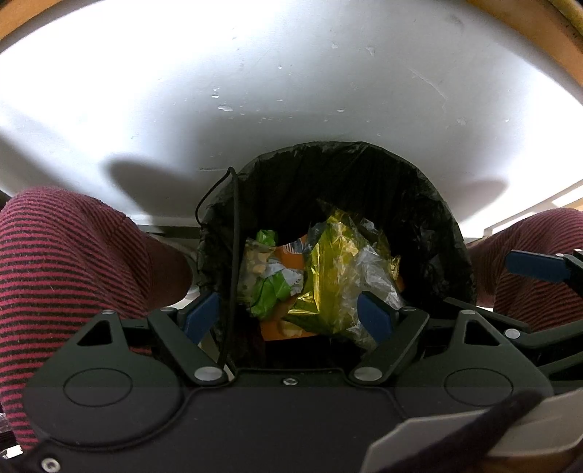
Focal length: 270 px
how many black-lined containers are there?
just one
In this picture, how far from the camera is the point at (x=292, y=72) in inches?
8.0
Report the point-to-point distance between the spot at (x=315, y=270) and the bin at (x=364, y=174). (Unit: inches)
4.8
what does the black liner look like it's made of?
thin plastic
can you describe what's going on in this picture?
the camera is looking down into a container with a black liner that holds some crumpled wrappers and clear plastic. dark gripper parts with blue pieces reach in from the bottom edge. there's maroon striped fabric on both sides and a smooth pale surface across the top.
